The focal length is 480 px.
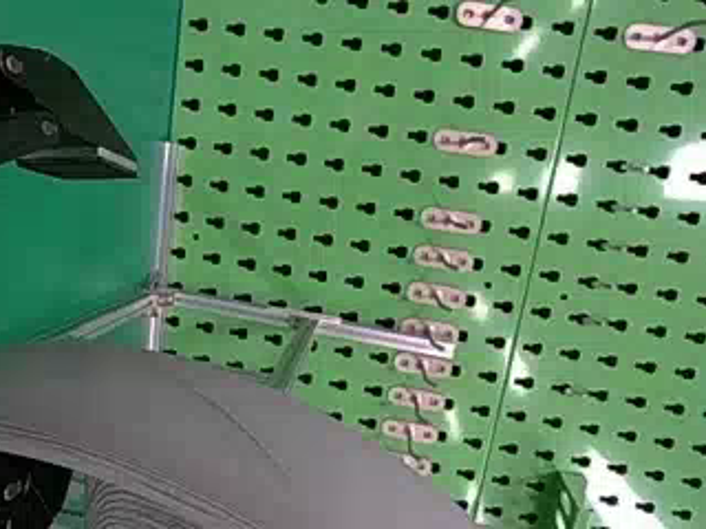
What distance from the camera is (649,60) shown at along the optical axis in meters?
0.611

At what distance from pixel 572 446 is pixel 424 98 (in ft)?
1.749

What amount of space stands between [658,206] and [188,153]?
24.95 inches

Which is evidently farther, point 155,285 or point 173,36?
point 155,285

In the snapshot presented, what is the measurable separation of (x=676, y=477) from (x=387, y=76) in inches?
27.14

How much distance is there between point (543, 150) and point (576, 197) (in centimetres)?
7.5

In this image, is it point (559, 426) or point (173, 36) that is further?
point (559, 426)

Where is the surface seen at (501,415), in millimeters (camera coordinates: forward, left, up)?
(687, -213, -217)

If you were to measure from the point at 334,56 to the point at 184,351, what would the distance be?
0.469 metres

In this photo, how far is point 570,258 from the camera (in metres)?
0.652

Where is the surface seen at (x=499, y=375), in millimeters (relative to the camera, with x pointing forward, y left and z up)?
(679, -207, -158)

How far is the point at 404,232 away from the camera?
65.7 cm

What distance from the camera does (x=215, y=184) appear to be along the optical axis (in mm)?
673

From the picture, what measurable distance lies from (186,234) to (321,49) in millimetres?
316

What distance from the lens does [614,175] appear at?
2.078 ft

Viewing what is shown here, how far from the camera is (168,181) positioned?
25.66 inches

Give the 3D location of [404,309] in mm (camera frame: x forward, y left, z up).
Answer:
(672, -72, -64)

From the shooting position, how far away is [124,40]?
50.7 centimetres

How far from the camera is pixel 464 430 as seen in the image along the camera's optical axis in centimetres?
69.3

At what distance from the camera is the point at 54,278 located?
1.497ft
